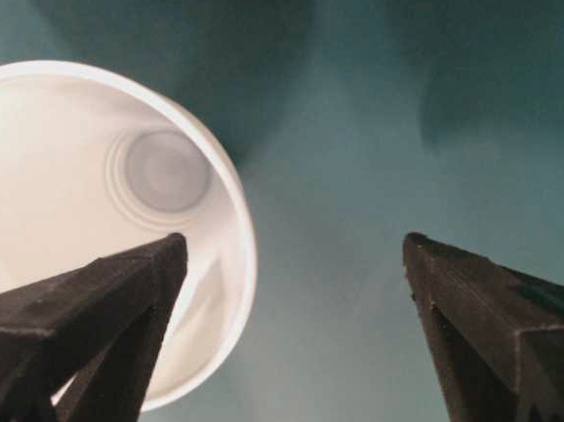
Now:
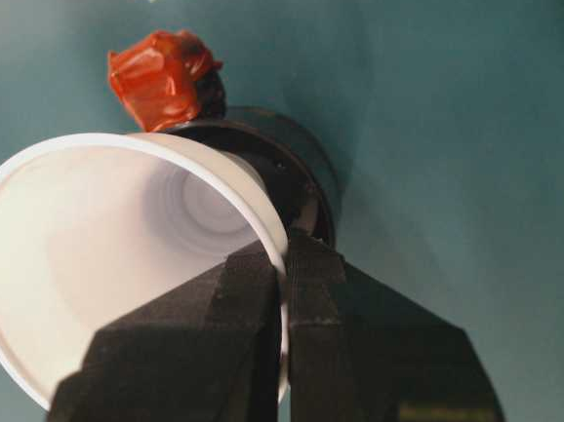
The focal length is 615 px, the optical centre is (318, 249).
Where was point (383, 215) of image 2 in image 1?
out of view
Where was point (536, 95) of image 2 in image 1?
out of view
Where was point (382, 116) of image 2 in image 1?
out of view
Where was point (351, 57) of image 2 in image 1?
out of view
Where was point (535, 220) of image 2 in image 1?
out of view
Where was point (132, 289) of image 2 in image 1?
out of view
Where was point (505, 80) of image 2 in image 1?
out of view
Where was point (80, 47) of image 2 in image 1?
out of view
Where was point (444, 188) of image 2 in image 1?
out of view
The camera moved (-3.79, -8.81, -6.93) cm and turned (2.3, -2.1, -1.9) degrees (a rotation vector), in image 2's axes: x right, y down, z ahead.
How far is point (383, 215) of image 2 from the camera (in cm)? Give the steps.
Same point in image 1: out of view, so can't triangulate
Estimated depth: about 24.8 cm
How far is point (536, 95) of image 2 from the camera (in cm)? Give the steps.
Same point in image 1: out of view, so can't triangulate
Estimated depth: about 23.0 cm
